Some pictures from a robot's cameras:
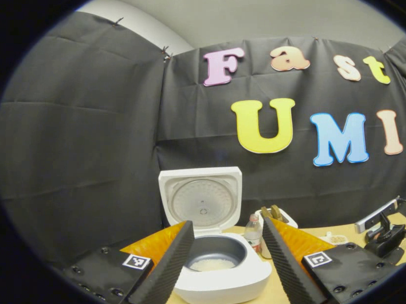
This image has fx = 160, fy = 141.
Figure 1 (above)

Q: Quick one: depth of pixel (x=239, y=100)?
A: 85.3 cm
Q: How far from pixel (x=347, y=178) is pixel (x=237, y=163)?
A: 64.5 cm
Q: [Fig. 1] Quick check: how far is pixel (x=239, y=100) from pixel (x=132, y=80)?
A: 69.3 cm
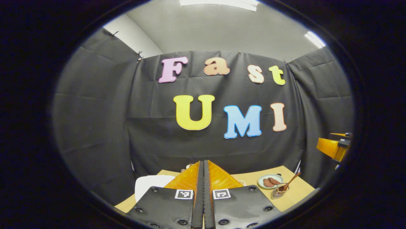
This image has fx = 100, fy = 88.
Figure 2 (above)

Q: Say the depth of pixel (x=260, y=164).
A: 77.8 cm
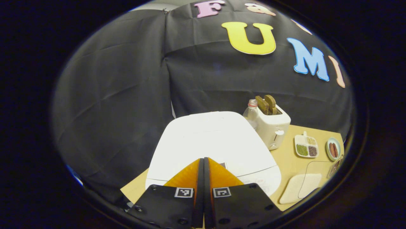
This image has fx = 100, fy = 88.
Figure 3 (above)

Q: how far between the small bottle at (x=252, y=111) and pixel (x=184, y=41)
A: 73.2 cm
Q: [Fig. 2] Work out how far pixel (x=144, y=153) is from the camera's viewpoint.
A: 82.1 cm
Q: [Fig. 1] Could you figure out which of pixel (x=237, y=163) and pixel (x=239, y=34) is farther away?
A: Pixel (x=239, y=34)
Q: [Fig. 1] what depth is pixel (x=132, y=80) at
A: 82.5 cm
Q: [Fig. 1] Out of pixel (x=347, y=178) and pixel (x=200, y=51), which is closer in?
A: Pixel (x=347, y=178)
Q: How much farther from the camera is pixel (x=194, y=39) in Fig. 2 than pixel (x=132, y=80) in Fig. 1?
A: 85.0 cm
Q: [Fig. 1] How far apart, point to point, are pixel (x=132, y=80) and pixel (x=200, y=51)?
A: 57.1 cm
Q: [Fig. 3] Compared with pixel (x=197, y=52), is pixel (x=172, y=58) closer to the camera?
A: No
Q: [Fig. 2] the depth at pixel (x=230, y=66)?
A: 88.0 cm
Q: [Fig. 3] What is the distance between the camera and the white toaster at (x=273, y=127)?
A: 30.1 cm
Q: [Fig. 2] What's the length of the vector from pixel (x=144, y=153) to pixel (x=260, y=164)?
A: 115.4 cm
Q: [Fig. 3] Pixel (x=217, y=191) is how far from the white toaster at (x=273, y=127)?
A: 33.9 cm
